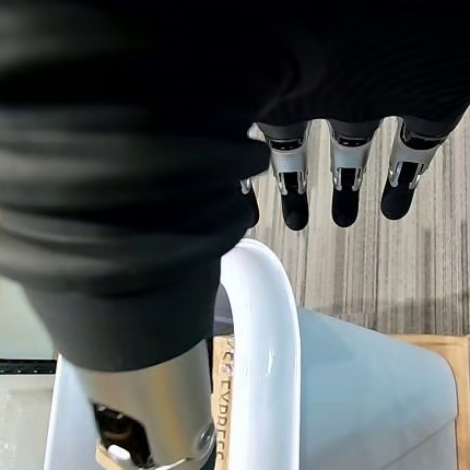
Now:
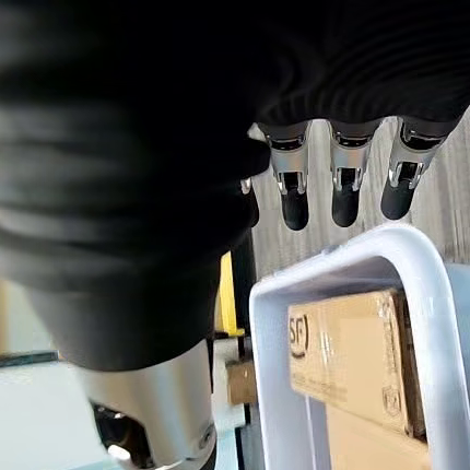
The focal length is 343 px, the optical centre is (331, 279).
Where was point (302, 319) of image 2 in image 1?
hidden
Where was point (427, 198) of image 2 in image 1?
[324, 250]
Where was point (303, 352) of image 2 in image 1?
hidden
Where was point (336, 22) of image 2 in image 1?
on the gripper
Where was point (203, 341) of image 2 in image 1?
on the gripper
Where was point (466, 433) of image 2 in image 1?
out of view
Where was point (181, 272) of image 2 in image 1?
on the gripper
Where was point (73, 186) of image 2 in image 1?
on the gripper
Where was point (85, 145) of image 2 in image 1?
on the gripper
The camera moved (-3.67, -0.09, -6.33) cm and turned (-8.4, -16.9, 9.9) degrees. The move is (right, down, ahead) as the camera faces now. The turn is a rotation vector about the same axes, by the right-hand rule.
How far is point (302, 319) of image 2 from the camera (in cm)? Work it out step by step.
In image 1: hidden, so can't triangulate
Depth: about 47.2 cm
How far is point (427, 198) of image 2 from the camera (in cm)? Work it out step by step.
In image 1: (324, 250)
Lens distortion: small
Without the rotation = (324, 250) rotated by (8.4, 16.9, -9.9) degrees = (418, 189)
Disparity in x = 418 - 427 = -9 px, too small to triangulate
Depth: about 74.9 cm
